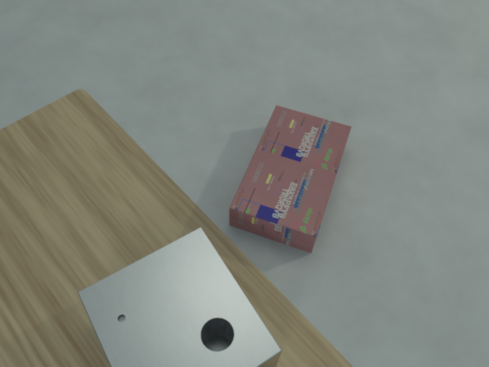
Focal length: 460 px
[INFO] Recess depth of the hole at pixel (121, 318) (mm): 4
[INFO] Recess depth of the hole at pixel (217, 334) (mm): 43
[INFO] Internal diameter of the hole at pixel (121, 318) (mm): 5
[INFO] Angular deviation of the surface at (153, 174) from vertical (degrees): 90
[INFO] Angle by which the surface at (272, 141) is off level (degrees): 0
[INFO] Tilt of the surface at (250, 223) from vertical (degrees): 0
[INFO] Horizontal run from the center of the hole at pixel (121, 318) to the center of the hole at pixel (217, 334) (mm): 65
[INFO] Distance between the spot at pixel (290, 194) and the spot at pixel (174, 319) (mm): 144
